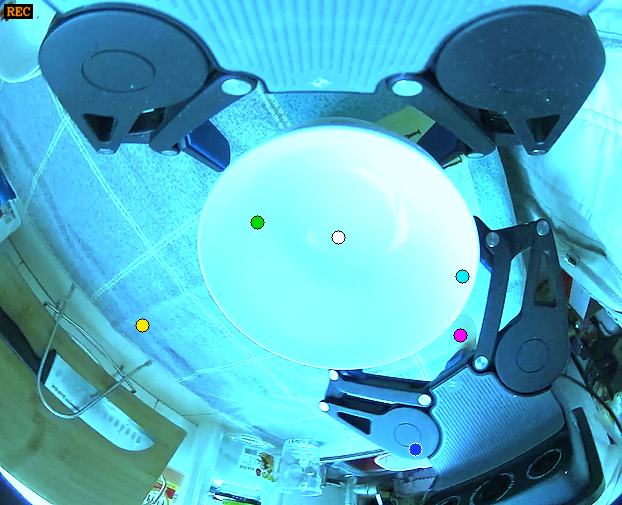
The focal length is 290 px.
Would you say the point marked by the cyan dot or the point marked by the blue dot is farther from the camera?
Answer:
The point marked by the blue dot
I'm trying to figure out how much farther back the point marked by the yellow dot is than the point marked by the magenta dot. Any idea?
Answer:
9.7 cm
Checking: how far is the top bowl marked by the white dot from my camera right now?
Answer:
13.9 cm
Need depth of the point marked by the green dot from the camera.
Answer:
12.7 cm
